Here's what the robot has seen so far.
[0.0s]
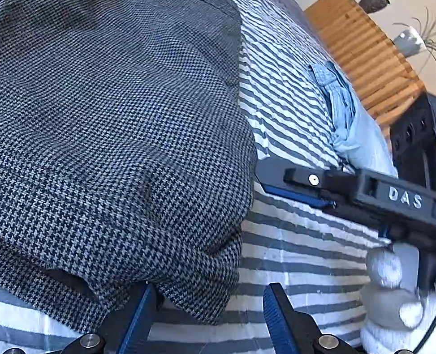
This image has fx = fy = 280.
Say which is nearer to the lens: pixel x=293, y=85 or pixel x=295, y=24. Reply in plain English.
pixel x=293, y=85
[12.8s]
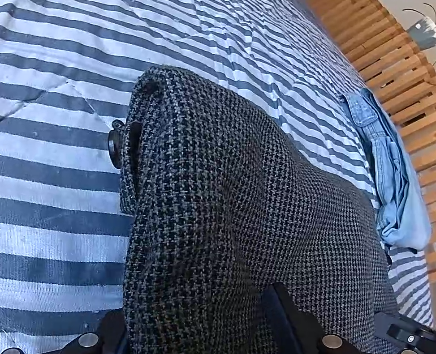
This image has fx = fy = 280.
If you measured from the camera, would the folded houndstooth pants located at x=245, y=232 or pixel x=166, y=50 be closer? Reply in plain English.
Should be the folded houndstooth pants located at x=245, y=232.
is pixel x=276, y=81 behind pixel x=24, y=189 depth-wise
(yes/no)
Yes
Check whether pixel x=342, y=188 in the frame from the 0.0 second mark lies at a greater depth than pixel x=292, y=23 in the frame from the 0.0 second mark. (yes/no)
No
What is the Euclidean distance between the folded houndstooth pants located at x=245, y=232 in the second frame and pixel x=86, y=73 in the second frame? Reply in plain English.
My estimate is 131 mm.
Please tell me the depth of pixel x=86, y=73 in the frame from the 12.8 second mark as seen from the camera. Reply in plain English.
I'd say 144 mm.
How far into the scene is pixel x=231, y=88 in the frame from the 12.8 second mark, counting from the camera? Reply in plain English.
That's 232 mm.
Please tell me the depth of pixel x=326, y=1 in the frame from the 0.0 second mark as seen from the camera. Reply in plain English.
1363 mm or so.
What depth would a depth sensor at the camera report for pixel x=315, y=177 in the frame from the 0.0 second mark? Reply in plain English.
168 mm or so.
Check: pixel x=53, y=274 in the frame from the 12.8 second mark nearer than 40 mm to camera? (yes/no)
No
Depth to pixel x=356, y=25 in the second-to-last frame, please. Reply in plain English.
1142 mm, roughly.
